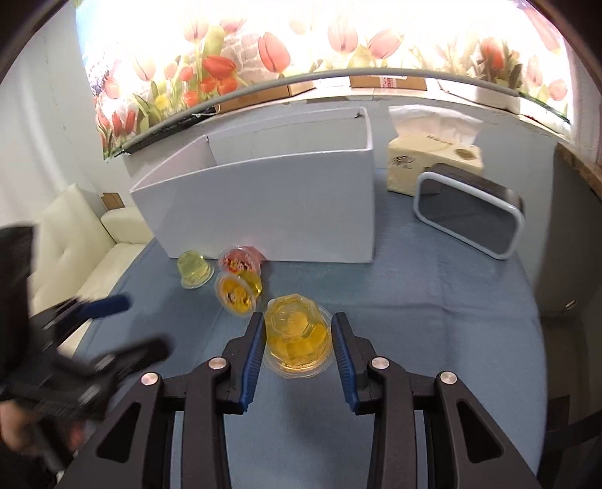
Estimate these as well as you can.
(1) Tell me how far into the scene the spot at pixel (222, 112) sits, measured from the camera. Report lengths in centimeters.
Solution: 53.0 centimeters
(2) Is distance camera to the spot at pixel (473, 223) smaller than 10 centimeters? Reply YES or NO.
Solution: NO
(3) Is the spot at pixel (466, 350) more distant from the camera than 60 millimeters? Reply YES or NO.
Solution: YES
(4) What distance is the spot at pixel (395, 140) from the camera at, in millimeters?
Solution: 268 millimeters
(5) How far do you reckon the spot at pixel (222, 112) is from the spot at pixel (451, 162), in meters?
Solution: 0.585 meters
